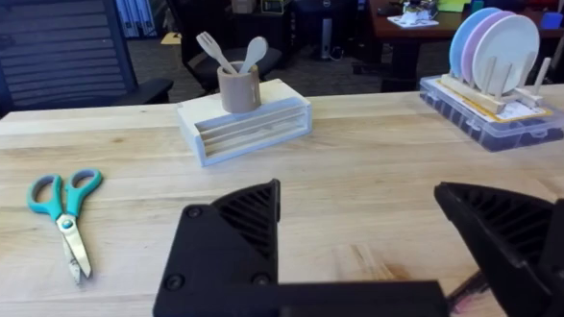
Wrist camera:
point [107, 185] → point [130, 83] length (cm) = 91
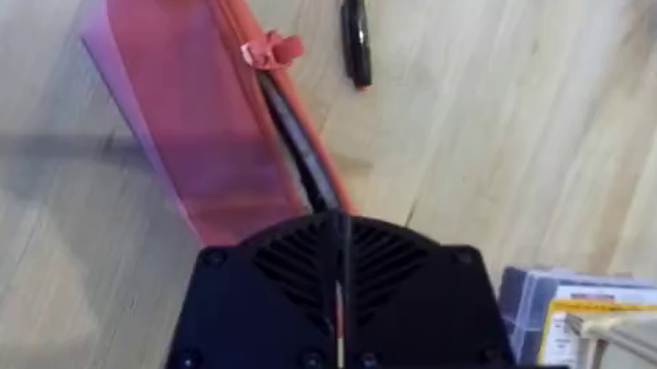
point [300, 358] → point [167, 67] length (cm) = 17
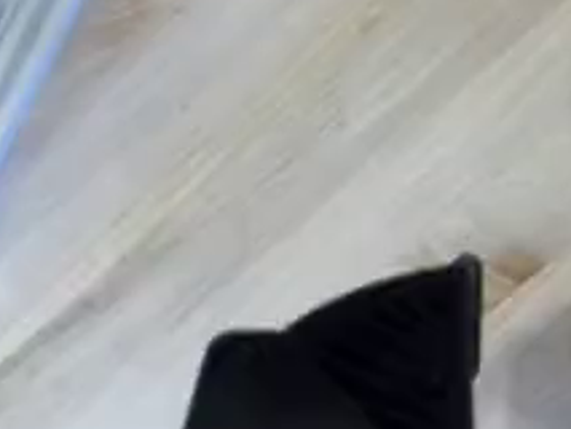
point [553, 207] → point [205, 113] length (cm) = 18
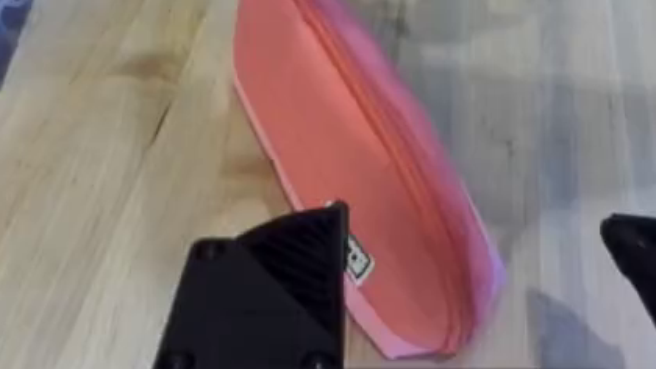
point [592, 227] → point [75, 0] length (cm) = 37
